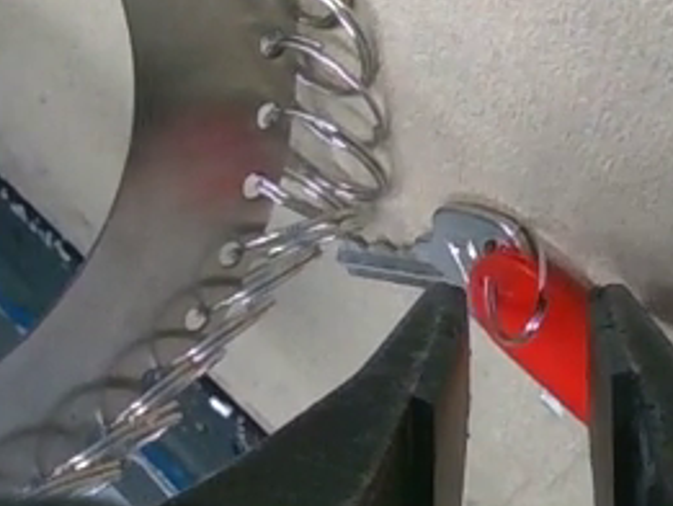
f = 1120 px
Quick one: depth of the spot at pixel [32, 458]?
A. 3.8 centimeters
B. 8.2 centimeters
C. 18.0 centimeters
C
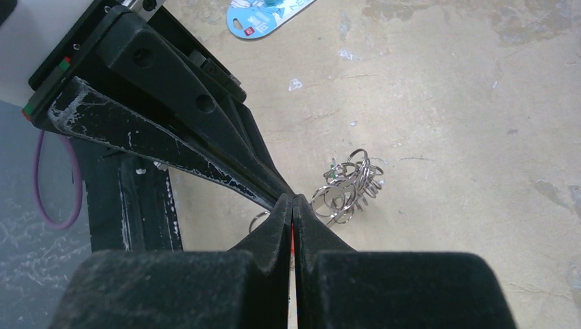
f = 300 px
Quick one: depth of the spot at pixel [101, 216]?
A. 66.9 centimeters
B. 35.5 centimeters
B
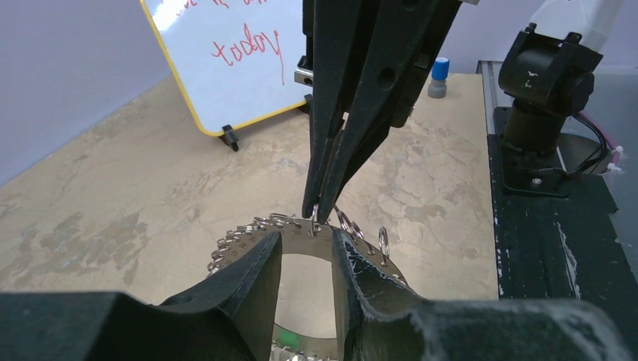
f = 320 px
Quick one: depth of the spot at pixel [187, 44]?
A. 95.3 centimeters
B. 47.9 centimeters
B
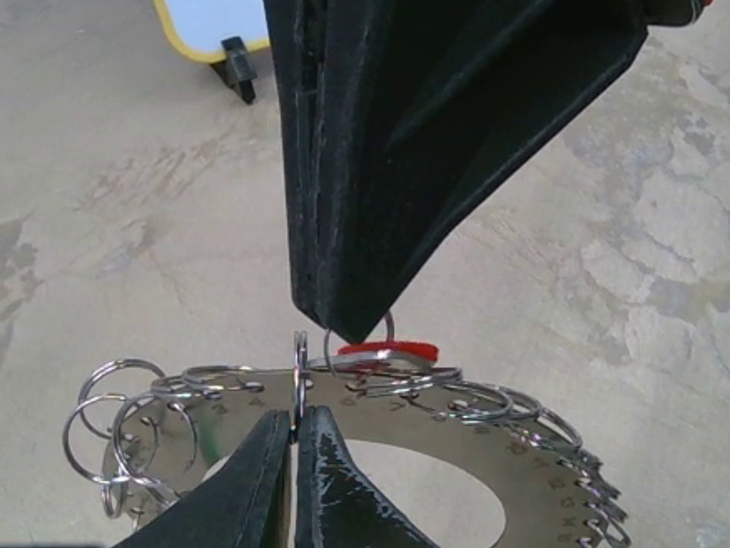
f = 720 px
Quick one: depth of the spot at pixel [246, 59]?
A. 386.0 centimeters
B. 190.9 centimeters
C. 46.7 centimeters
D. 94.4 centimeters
C
